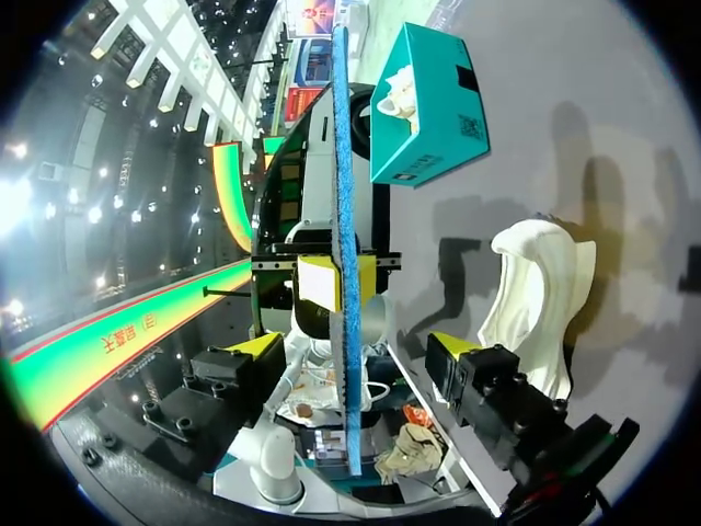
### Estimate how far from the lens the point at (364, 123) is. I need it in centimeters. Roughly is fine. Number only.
257

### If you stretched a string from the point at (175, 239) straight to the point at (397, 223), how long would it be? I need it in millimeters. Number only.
6463

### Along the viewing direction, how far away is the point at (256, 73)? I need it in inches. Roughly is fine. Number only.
225

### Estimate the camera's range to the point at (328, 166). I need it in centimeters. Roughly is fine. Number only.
251

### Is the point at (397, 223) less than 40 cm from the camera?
no

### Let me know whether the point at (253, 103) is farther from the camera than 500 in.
no

